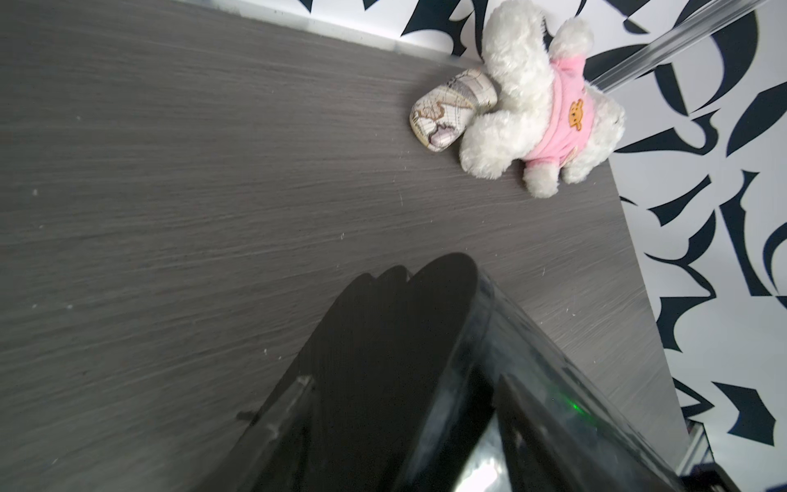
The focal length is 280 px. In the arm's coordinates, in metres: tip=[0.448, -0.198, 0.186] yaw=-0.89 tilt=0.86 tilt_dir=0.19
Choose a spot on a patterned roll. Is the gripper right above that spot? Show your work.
Patterned roll: at (444, 111)
Spot straight below the gripper: (401, 392)
Error right in the picture ≈ 0.134 m
Error up in the picture ≈ 0.248 m
Picture right, in the arm's axes = (cos(yaw), sin(yaw)) = (cos(-0.89), sin(-0.89)) = (0.629, -0.777)
Picture up, in the arm's axes = (-sin(yaw), cos(yaw)) = (0.777, 0.629)
Move = error right × picture right + error up × picture up = 0.134 × (0.629, -0.777) + 0.248 × (0.777, 0.629) = (0.277, 0.052) m
Target = tip + move = (0.448, -0.198) + (0.277, 0.052) = (0.725, -0.146) m
Distance to move = √(0.277² + 0.052²) = 0.282 m
Lined up (within 0.02 m)? 0.282 ≥ 0.02, so no
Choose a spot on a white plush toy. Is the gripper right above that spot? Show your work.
White plush toy: at (556, 124)
Spot straight below the gripper: (401, 392)
Error right in the picture ≈ 0.293 m
Error up in the picture ≈ 0.261 m
Picture right, in the arm's axes = (cos(yaw), sin(yaw)) = (cos(-0.89), sin(-0.89)) = (0.629, -0.777)
Picture up, in the arm's axes = (-sin(yaw), cos(yaw)) = (0.777, 0.629)
Move = error right × picture right + error up × picture up = 0.293 × (0.629, -0.777) + 0.261 × (0.777, 0.629) = (0.387, -0.063) m
Target = tip + move = (0.448, -0.198) + (0.387, -0.063) = (0.835, -0.261) m
Distance to move = √(0.387² + (-0.063)²) = 0.392 m
Lined up (within 0.02 m)? 0.392 ≥ 0.02, so no
